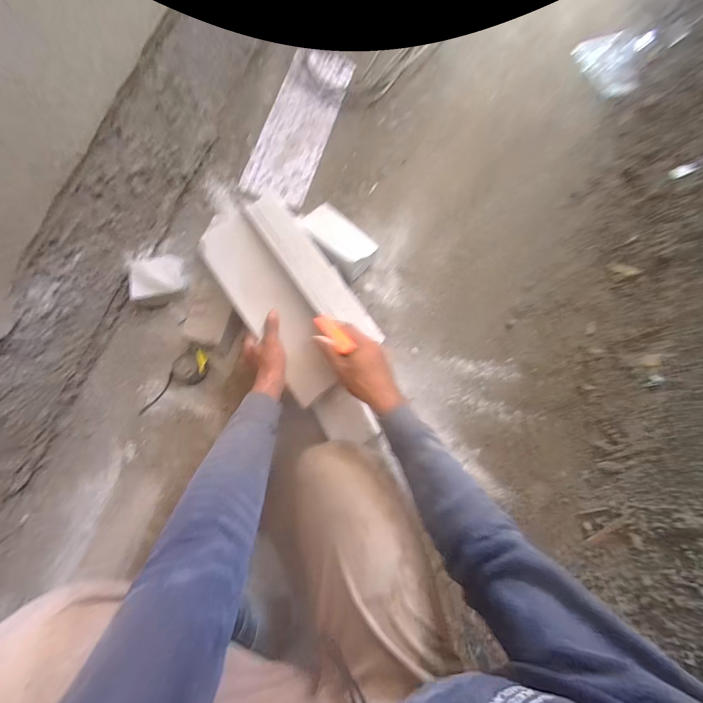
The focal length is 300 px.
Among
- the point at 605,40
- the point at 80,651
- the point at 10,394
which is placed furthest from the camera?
the point at 605,40

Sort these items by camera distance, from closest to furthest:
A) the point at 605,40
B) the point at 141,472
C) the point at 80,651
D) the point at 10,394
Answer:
the point at 80,651 → the point at 10,394 → the point at 141,472 → the point at 605,40

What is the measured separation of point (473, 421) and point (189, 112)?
102.9cm

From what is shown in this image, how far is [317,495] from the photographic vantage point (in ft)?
1.365

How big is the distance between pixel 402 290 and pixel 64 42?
2.378ft

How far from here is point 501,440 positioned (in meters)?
0.704

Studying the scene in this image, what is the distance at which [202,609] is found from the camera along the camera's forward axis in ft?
0.804

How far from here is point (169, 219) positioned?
0.792m

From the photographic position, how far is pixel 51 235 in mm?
540

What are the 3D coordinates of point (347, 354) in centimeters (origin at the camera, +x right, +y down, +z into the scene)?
(-0.6, 0.4, 43.2)

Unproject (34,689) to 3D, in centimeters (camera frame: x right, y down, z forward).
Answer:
(-22.5, 24.0, 21.3)

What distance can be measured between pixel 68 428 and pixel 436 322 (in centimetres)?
90.4

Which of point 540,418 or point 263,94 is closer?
point 540,418

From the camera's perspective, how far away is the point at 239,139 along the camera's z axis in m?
0.866

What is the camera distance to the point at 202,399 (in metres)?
0.711

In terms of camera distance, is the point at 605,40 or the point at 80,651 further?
the point at 605,40

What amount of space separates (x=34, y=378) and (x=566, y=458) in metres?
1.145

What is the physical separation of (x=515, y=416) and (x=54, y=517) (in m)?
1.063

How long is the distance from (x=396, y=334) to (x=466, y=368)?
7.49 inches

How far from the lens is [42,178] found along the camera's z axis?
490 millimetres

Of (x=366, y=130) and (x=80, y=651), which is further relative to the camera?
(x=366, y=130)

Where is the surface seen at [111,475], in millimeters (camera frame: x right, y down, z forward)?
(-542, 281, 675)

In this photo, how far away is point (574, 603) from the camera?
259mm
